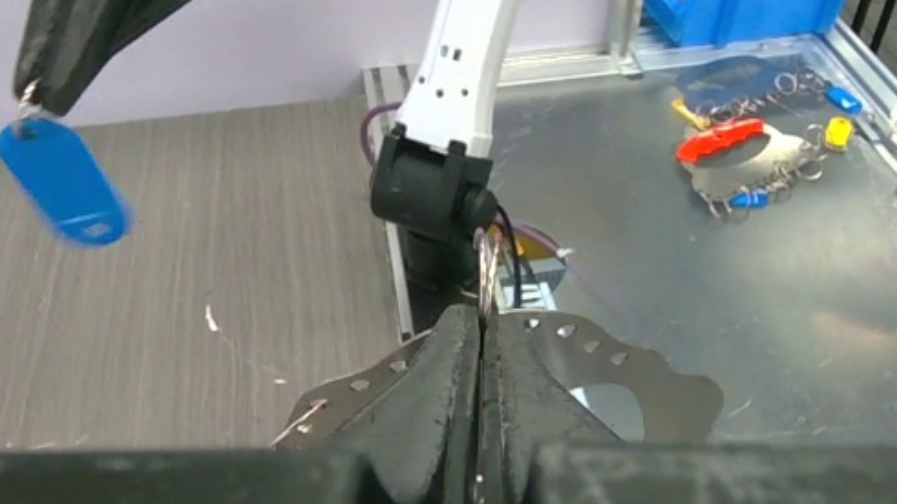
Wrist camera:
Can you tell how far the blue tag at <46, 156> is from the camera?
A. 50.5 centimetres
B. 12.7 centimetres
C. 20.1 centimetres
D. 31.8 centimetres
C
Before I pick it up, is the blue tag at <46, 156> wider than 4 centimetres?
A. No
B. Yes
A
